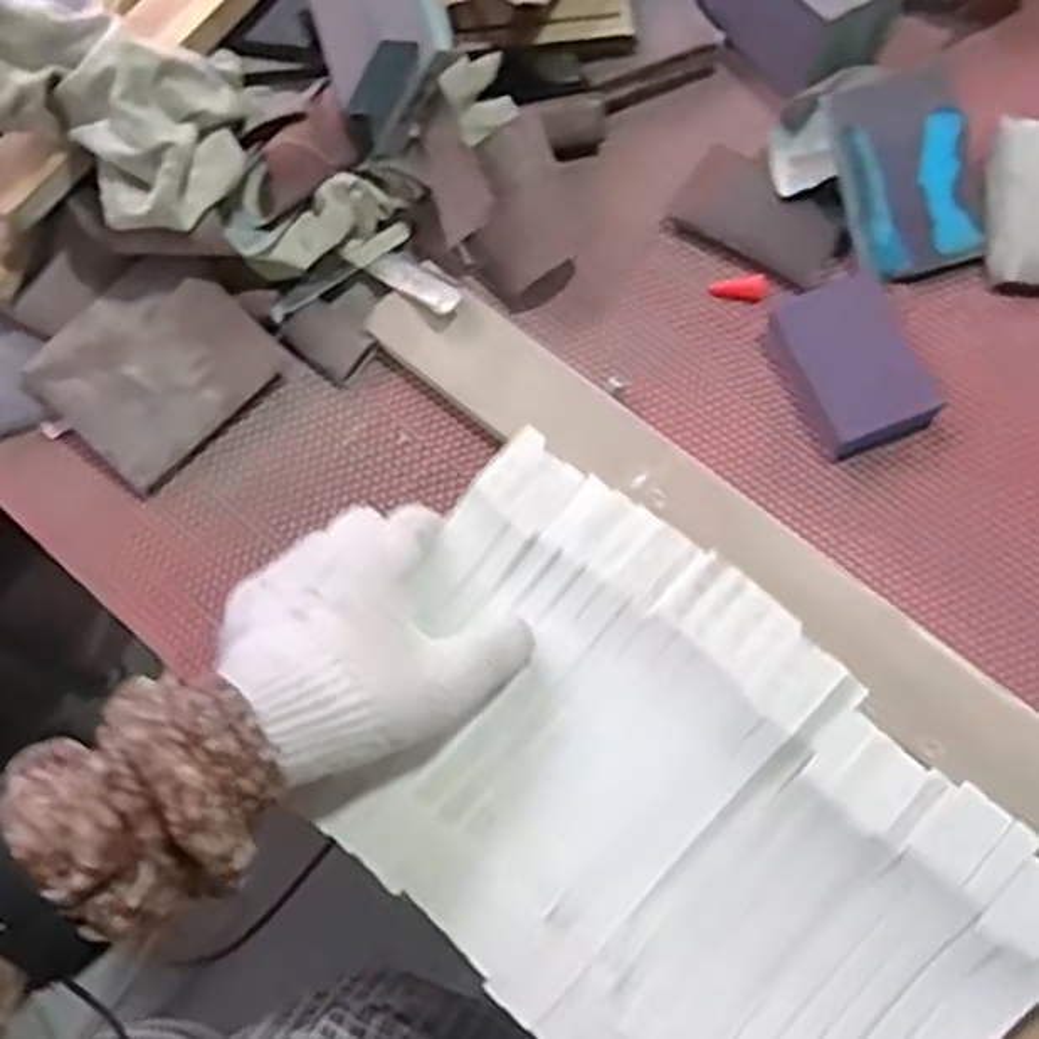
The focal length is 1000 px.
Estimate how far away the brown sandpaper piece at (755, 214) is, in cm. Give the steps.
Edge pixels: (683, 184), (833, 261)
Real span ≈ 11.0 cm
Apparent span = √((833 - 683)² + (261 - 184)²) = 169 px
Distance from the camera = focal length × real span / apparent span = 1000 × 11.0 / 169 = 65.1 cm
